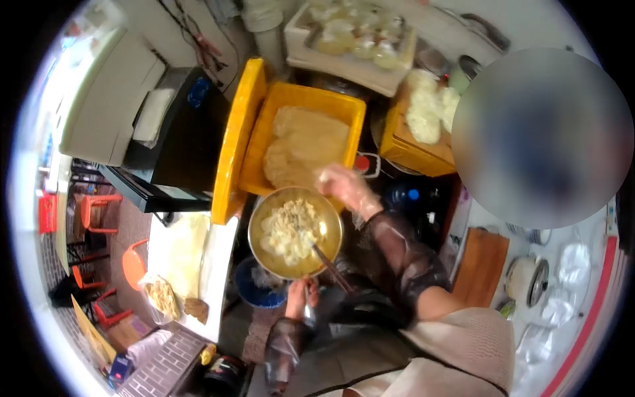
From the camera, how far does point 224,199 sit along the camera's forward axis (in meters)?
0.449

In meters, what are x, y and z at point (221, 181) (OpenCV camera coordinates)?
(-0.243, -0.052, 0.437)

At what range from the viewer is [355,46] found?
46.2 centimetres

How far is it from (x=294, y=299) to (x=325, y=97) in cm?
67.8

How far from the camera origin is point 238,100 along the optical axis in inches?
16.23

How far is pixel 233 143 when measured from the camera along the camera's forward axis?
0.429 metres

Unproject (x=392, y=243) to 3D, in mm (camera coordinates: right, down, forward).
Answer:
(143, 82, 397)

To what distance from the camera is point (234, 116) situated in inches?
16.48

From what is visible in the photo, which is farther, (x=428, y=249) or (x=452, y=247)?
(x=452, y=247)

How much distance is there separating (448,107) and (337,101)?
437mm

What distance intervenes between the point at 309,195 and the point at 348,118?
37.9 cm

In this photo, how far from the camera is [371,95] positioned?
2.898ft

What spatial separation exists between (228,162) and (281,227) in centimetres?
22.2

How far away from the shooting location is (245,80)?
40.5 cm

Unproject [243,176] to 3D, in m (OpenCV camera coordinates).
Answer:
(-0.283, -0.097, 0.679)

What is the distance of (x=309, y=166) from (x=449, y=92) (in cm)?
64.0

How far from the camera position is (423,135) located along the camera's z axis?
1.945 ft

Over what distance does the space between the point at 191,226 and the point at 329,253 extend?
2.009 feet

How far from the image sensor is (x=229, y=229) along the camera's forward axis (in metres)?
0.799
